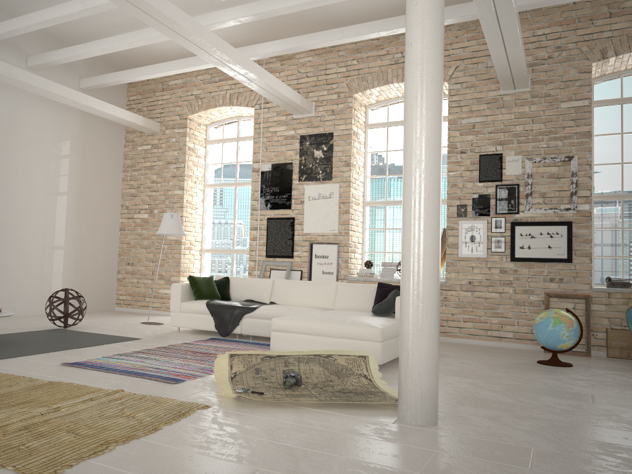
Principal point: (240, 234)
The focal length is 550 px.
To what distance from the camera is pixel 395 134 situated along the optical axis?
9.03 m

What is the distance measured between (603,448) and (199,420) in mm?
2241

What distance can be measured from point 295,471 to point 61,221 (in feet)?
26.6

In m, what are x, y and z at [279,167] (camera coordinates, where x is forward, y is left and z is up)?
(9.25, -0.66, 1.12)

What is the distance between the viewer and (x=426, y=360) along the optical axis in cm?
332

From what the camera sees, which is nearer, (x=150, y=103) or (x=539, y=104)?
(x=539, y=104)

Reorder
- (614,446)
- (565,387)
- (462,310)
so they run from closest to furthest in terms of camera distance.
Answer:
1. (614,446)
2. (565,387)
3. (462,310)

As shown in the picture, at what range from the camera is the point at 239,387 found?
4199 mm

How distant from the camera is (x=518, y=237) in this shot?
7.38 m

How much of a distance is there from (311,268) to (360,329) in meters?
3.72

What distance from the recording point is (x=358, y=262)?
897 centimetres

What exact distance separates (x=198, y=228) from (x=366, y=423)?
760cm

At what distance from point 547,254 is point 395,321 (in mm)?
2893

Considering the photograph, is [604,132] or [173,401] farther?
[604,132]

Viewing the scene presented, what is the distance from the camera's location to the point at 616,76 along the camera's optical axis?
24.7ft

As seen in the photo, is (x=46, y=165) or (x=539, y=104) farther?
(x=46, y=165)

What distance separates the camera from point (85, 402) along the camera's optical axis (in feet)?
11.6

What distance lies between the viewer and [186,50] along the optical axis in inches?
388

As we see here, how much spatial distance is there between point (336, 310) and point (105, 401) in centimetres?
367

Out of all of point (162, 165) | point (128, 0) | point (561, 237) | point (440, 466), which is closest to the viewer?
point (440, 466)

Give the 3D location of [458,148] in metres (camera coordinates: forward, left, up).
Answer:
(7.85, -3.12, 1.22)

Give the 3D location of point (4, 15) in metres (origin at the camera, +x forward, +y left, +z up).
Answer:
(8.72, 3.74, 3.47)

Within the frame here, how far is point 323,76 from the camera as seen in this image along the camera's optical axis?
29.5ft
